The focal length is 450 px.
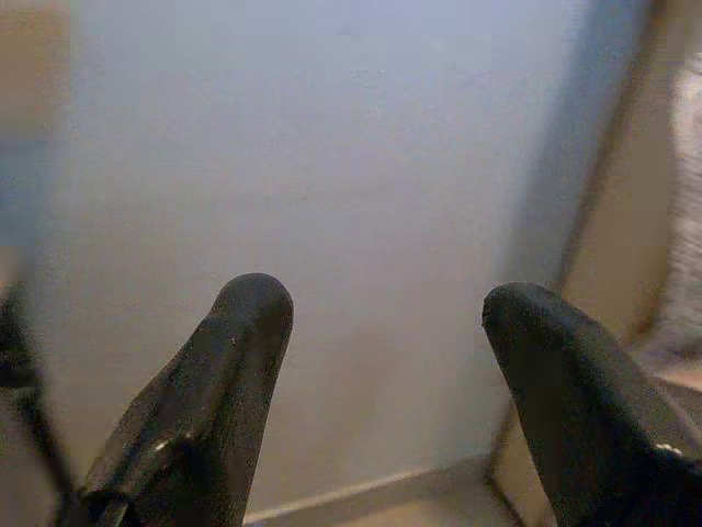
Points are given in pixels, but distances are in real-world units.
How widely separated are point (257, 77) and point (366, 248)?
23.4 centimetres

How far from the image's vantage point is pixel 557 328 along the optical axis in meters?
0.079

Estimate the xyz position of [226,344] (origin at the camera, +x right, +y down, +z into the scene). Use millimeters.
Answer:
(-20, 12, 71)

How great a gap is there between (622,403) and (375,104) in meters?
0.439

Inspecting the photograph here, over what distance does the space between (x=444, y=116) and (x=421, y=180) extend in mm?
76

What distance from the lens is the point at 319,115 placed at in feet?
1.462

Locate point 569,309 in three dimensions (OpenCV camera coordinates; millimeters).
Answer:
(41, 8, 85)

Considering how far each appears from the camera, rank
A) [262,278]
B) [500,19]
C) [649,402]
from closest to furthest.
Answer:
[649,402] → [262,278] → [500,19]

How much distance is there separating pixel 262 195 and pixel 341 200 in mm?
89

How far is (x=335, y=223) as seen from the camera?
1.695 feet

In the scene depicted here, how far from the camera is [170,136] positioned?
40.8cm

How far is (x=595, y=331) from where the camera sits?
75 millimetres

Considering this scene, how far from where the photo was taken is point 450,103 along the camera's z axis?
1.600ft

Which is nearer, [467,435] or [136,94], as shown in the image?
[136,94]

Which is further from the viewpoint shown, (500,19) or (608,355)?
(500,19)

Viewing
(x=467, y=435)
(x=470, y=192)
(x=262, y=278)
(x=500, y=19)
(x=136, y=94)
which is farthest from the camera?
(x=467, y=435)

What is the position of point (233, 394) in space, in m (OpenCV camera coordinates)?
(-0.018, 0.019, 0.066)

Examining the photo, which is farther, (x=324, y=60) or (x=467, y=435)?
(x=467, y=435)

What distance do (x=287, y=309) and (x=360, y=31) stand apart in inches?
15.39

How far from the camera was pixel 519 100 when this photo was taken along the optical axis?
1.692 feet

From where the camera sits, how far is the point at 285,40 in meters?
0.398

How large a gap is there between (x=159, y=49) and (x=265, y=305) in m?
0.367

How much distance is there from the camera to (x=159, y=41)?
14.37 inches
